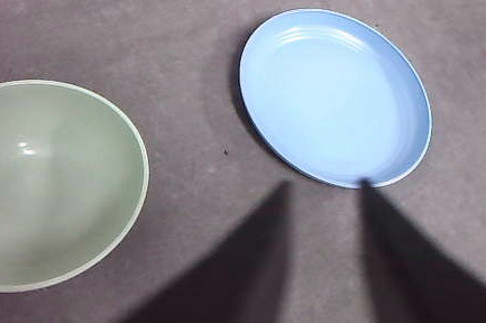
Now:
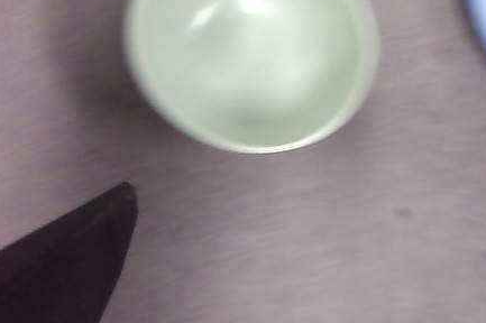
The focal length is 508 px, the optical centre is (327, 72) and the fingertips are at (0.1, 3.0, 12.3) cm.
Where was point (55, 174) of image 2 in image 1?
out of view
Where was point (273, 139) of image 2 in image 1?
[64, 270]
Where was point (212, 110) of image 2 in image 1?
out of view
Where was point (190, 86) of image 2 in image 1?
out of view
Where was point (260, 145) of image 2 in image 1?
[51, 278]
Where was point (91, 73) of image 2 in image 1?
out of view
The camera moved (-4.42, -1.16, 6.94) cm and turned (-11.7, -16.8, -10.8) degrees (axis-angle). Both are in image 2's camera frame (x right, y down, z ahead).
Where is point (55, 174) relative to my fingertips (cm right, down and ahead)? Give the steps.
Match in image 1: out of view, so can't triangulate
Depth ~ 30.0 cm
Right of the camera ~ -15.9 cm
Down from the camera ~ 6.0 cm
From the fingertips = (right, down, depth) - fingertips = (-15.9, 6.0, 30.0) - (0.1, 3.0, 12.3) = (-16.0, 3.0, 17.7) cm
Is that point where the fingertips would close? no
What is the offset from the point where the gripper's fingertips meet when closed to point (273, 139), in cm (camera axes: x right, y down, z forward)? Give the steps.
Match in image 1: (64, 270)
Lens distortion: small
Without the rotation = (64, 270) rotated by (11.7, 16.8, 10.8) degrees = (221, 113)
Parallax in x = 221 - 273 = -52 px
Pixels from centre = 221 - 327 = -106 px
Depth = (focal length * move right - pixels from centre * move ahead) / parallax = (508 * (-4.42) - (-106) * 6.94) / (-52) = (-2245.36 - (-735.64)) / (-52) = -1509.72 / (-52) = 29.0 cm
Right of the camera = (x - centre x) * depth / focal length = (273 - 327) * 29.0 / 508 = -3.1 cm
Down from the camera = (y - centre y) * depth / focal length = (139 - 72) * 29.0 / 508 = 3.8 cm
From the fingertips = (right, down, depth) - fingertips = (-3.1, 3.8, 29.0) - (0.1, 3.0, 12.3) = (-3.2, 0.8, 16.7) cm
Is that point where the fingertips would close? no
